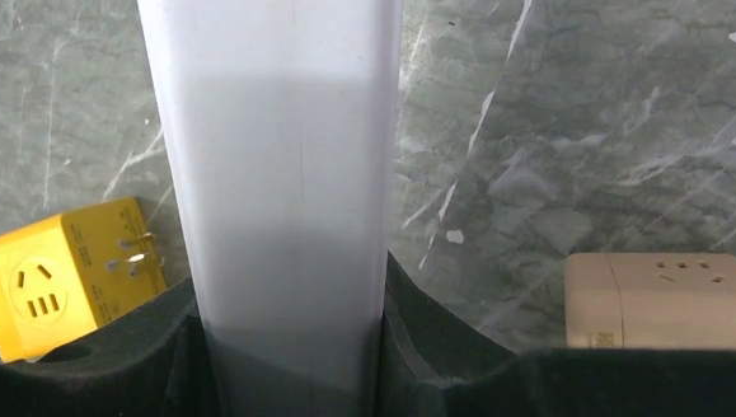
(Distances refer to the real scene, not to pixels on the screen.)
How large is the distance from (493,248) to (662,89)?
86mm

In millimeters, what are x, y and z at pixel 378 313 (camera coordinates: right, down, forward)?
(1, 17, 93)

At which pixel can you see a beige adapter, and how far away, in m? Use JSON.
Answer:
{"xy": [674, 303], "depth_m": 0.165}

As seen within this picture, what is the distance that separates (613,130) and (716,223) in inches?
1.91

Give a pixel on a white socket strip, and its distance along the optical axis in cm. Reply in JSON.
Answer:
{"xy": [275, 70], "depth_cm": 6.8}

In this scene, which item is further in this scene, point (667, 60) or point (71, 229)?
point (71, 229)

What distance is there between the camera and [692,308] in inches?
6.43

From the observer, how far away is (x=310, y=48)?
2.62 inches

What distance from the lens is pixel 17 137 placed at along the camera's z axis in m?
0.31

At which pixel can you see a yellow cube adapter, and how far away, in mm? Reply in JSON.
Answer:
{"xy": [65, 272], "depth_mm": 233}

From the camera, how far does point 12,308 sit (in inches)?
9.50

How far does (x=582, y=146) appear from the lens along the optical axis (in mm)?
216

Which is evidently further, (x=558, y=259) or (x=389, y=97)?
(x=558, y=259)

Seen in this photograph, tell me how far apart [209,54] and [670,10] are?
7.43 inches

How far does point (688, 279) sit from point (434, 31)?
4.97 inches

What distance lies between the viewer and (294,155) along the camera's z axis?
0.07 metres

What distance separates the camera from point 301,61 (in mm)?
67

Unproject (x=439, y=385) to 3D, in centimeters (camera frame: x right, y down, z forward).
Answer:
(0.6, 1.5, 4.8)

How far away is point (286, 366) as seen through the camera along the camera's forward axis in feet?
0.31

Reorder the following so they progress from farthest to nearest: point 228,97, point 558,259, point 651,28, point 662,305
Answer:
1. point 558,259
2. point 651,28
3. point 662,305
4. point 228,97
